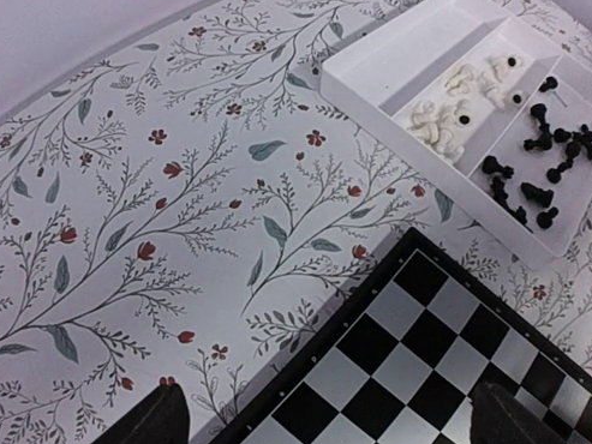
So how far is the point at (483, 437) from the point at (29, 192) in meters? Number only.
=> 0.382
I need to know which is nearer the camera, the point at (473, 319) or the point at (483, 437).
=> point at (483, 437)
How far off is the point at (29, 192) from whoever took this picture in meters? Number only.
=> 0.321
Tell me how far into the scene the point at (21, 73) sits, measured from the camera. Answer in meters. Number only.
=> 0.357
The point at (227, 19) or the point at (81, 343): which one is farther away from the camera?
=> point at (227, 19)
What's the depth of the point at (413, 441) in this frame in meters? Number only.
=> 0.237
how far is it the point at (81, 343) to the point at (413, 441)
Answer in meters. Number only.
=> 0.246
